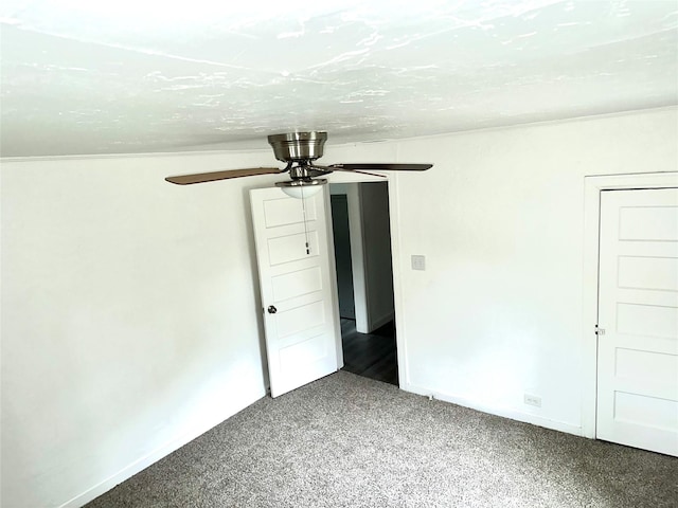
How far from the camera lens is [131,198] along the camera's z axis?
10.1ft

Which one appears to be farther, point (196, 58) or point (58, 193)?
point (58, 193)

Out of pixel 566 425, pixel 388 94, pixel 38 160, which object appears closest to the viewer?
pixel 388 94

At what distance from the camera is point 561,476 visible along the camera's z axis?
2.89 m

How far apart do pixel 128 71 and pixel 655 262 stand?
3.12m

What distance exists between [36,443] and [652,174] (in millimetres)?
4019

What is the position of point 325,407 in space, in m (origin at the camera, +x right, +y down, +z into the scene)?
(-0.11, 1.33, 3.92)

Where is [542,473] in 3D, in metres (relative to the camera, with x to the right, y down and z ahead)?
(1.32, 1.42, 2.94)

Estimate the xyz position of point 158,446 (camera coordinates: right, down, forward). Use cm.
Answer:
(-134, 143, 338)

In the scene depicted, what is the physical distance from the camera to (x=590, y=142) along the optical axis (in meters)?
2.89

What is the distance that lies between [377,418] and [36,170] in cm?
296

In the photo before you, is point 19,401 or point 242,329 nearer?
point 19,401

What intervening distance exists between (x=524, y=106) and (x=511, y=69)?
938 millimetres

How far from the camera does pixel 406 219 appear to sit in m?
3.80

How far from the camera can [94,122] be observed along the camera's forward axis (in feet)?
4.61

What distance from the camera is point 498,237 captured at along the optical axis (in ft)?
11.0

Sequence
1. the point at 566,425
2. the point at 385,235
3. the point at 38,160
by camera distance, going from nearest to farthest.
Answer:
the point at 38,160 → the point at 566,425 → the point at 385,235

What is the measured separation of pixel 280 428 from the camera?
12.0 ft

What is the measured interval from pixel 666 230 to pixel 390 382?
2560mm

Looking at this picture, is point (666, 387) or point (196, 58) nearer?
point (196, 58)

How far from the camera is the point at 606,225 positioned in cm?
294

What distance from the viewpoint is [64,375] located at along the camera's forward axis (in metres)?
2.79

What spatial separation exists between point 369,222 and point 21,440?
3.99m
